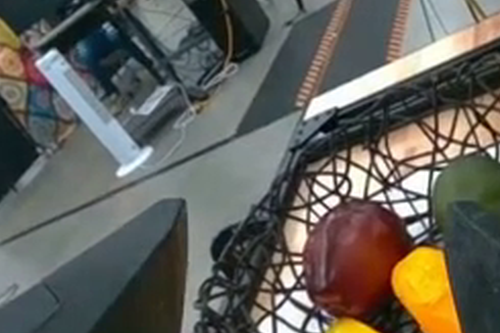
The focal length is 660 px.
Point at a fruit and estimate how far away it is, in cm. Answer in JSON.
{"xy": [360, 242], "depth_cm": 47.6}
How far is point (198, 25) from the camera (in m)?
4.535
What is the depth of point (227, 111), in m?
3.949
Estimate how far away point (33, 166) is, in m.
5.357
